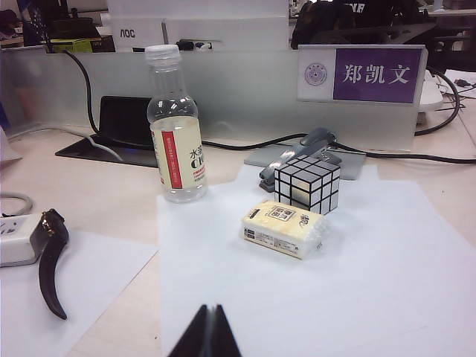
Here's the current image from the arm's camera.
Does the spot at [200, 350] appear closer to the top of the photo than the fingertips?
no
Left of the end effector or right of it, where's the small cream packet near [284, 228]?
right
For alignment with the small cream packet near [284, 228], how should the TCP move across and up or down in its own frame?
49mm right and 150mm down
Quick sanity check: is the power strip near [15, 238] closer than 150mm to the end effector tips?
no
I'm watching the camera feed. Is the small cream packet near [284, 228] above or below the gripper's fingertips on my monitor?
above
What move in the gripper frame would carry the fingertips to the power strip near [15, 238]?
239mm left, 164mm down and 209mm forward
